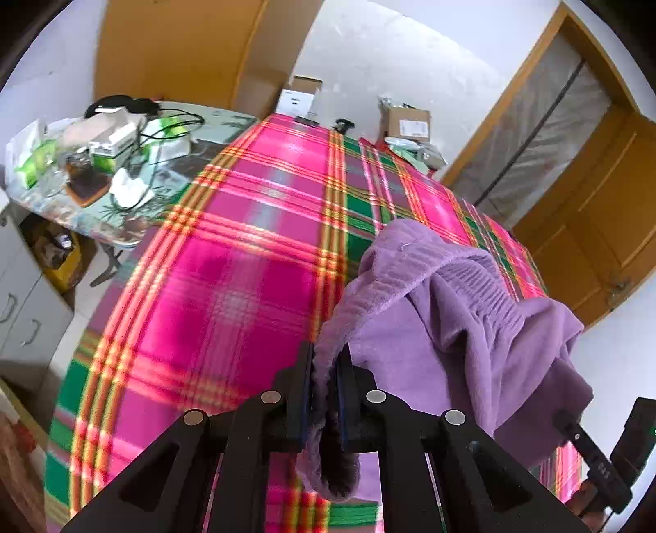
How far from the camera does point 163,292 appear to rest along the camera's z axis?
156 mm

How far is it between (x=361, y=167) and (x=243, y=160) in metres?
0.196

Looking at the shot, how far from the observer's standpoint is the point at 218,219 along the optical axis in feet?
0.696

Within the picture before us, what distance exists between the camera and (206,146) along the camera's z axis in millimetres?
473

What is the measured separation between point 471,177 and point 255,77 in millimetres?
1428

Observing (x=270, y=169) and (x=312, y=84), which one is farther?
(x=312, y=84)

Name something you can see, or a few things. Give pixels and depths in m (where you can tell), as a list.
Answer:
- cluttered side table (107, 164)
- gathered elastic waistband (486, 290): 0.178 m

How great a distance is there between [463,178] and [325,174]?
1.526 meters

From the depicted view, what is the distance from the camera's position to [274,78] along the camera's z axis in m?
0.786

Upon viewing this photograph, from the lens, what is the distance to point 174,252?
0.177 m

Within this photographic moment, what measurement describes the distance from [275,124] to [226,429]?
1.489 ft

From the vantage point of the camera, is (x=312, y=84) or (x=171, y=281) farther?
(x=312, y=84)

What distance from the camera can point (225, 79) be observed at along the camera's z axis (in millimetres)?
550

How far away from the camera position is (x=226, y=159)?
0.880 feet

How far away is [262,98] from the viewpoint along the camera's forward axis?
2.674 feet

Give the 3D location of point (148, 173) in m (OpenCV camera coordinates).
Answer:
(-0.344, -0.210, 0.366)

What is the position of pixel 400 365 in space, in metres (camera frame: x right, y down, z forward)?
(0.051, 0.057, 0.164)
